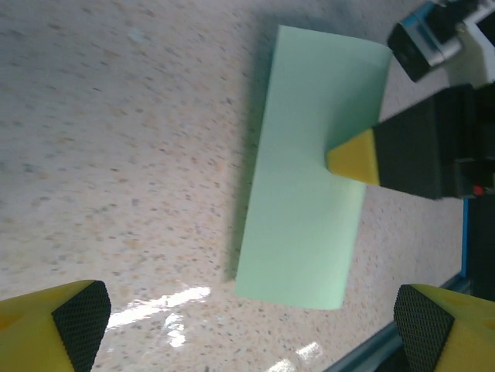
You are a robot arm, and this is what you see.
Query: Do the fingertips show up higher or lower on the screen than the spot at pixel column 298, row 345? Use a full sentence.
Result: In the picture, the fingertips appear higher than the spot at pixel column 298, row 345.
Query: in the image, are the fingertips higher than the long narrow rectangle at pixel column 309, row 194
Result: No.
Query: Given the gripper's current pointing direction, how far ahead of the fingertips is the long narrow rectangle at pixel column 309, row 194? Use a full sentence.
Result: The approach depth from the fingertips to the long narrow rectangle at pixel column 309, row 194 is about 11.8 cm.
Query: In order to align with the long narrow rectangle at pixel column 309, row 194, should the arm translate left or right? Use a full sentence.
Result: To bring the tool in line with the long narrow rectangle at pixel column 309, row 194, nudge it right.
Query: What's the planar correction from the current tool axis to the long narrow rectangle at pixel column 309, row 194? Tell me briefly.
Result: You'd move 4.0 cm right and 2.8 cm down.
